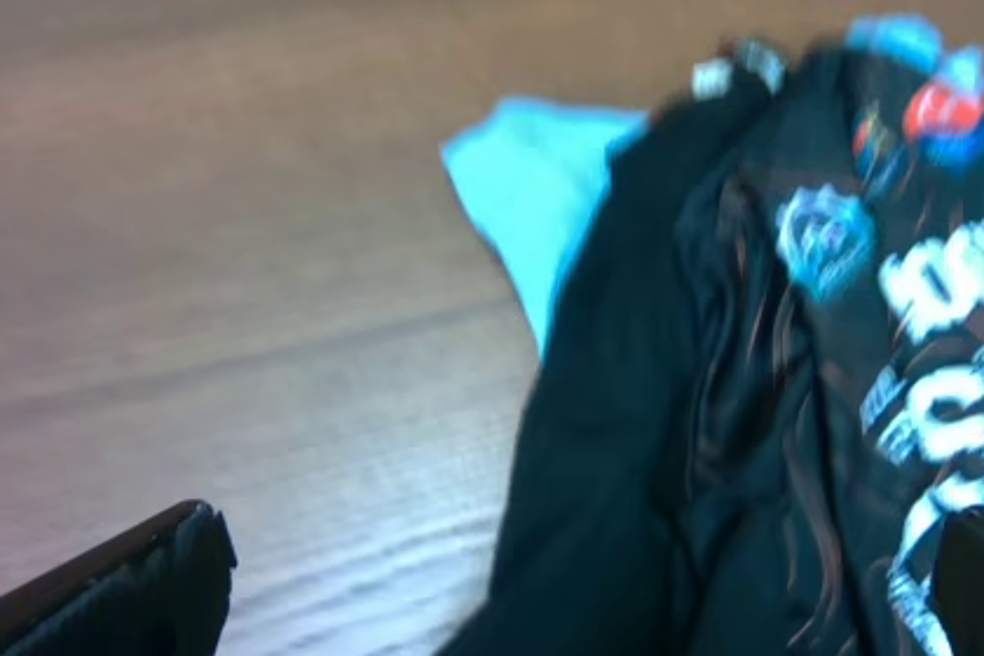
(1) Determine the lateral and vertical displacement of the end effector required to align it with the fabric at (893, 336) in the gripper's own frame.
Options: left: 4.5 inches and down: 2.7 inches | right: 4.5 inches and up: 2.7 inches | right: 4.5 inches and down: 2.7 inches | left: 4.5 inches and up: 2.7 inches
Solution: right: 4.5 inches and down: 2.7 inches
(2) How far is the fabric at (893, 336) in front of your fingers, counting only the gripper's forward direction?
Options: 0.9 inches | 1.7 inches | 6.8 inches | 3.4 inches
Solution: 6.8 inches
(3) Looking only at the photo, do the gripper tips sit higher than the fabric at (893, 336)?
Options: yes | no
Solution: no
